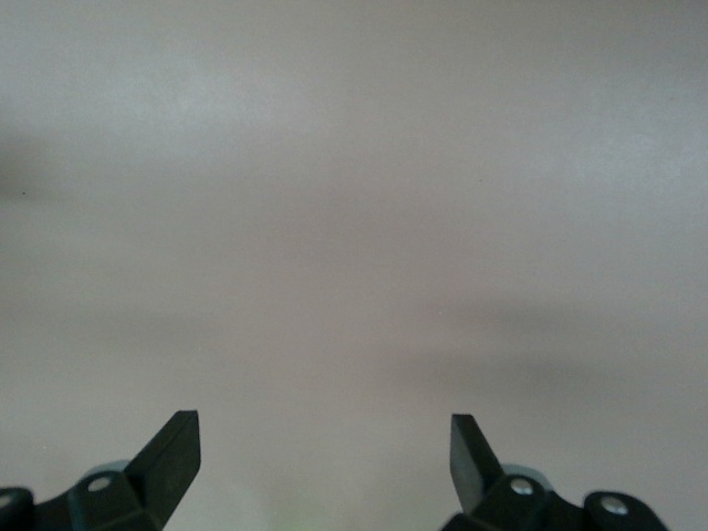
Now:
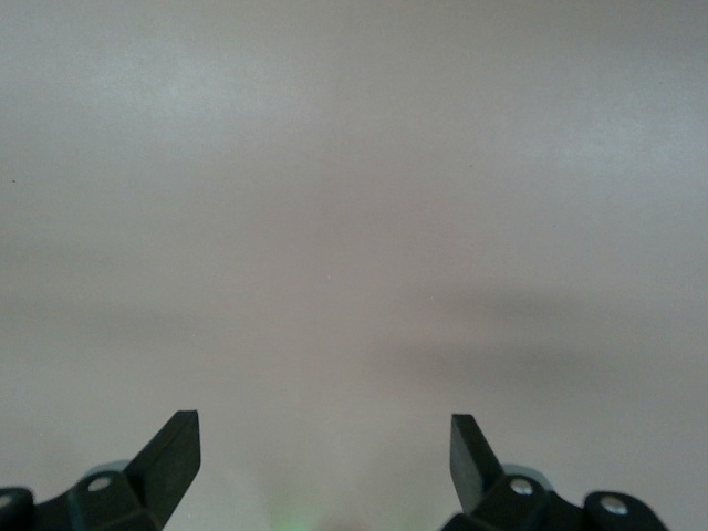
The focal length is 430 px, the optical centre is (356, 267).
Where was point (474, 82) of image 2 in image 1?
[484, 97]
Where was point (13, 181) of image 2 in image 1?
[23, 193]
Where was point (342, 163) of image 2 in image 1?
[351, 177]
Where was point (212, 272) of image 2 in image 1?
[220, 285]
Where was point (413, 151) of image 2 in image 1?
[422, 165]
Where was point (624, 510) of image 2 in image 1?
on the gripper
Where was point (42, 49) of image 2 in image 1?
[55, 63]
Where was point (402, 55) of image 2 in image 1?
[412, 71]
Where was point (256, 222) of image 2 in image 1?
[264, 236]
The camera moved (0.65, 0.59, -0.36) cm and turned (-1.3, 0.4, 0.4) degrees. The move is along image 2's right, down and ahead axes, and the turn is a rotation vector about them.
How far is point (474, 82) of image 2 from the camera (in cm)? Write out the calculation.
Match in image 1: (484, 97)
Lens distortion: small
Without the rotation = (484, 97) rotated by (1.3, -0.4, -0.4) degrees = (481, 85)
Disparity in x = 481 − 474 = 7 px, too small to triangulate
Depth ≈ 49.3 cm
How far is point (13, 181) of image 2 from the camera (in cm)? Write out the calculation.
Match in image 1: (23, 193)
Lens distortion: small
Without the rotation = (23, 193) rotated by (1.3, -0.4, -0.4) degrees = (16, 185)
Disparity in y = 185 − 181 = 4 px, too small to triangulate
Depth ≈ 52.3 cm
